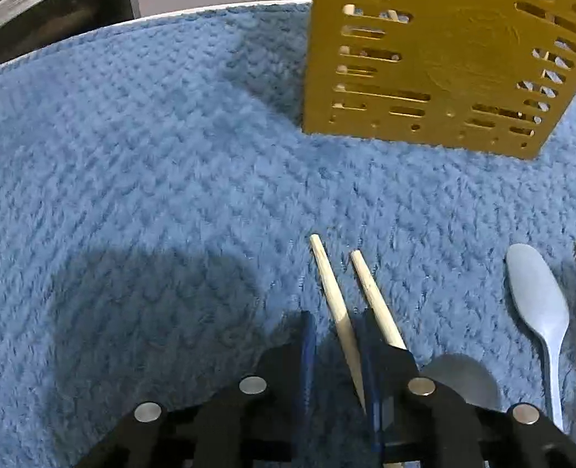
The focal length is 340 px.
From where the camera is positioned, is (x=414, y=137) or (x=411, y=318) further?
(x=414, y=137)

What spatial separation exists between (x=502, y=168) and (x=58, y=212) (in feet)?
0.82

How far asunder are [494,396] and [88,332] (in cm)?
16.8

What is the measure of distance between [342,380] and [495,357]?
66mm

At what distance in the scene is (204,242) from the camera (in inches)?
5.69

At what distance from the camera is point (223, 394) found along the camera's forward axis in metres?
0.07

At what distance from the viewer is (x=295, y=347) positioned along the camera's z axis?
9.5cm

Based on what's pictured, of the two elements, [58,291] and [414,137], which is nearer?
[58,291]

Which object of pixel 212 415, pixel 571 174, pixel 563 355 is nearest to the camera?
pixel 212 415

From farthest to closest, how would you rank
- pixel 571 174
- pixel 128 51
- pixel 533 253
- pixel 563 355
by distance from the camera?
pixel 128 51
pixel 571 174
pixel 533 253
pixel 563 355

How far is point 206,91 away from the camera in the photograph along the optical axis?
20.0 cm

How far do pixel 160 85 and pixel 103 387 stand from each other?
0.607ft

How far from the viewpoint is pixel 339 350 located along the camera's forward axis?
121 millimetres

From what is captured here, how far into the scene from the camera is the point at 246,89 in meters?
0.20

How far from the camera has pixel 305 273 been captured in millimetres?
137

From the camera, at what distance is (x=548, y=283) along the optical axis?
0.418 feet

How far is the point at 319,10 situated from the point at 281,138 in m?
0.07

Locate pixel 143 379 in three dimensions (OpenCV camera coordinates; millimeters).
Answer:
(-57, 54, 115)

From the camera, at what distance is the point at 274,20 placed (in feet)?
0.84

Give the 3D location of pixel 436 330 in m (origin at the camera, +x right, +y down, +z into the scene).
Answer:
(0.059, 0.039, 0.124)

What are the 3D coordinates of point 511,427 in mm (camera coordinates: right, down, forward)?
(48, 44, 55)

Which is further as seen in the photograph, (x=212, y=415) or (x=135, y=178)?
(x=135, y=178)
